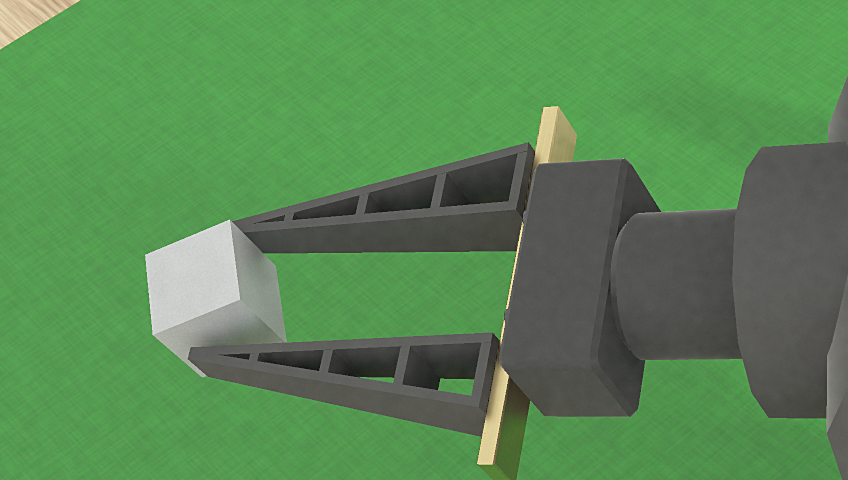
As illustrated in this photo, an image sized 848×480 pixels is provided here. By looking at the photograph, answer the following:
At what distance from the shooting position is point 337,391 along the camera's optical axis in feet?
1.981

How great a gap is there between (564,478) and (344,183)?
0.208 m

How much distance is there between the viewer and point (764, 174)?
1.762ft

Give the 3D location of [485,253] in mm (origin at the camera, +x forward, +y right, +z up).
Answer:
(895, 29, -6)

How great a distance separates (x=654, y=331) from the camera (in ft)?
1.835

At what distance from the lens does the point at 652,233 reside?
562 mm

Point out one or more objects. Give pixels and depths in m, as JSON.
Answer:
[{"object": "cube", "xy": [213, 293], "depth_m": 0.628}]

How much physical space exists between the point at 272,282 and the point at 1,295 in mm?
301

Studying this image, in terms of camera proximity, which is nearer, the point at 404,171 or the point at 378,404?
the point at 378,404

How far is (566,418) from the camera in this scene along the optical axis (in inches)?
32.52

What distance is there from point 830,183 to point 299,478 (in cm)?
36.1

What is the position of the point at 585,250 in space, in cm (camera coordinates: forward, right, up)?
(57.0, 4.8, -0.3)

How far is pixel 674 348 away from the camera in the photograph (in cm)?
56.2

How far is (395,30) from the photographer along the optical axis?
1006mm

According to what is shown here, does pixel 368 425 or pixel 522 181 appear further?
pixel 368 425

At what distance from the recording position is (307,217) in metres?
0.644

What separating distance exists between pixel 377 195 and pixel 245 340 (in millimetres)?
67

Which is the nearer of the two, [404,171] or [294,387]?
[294,387]
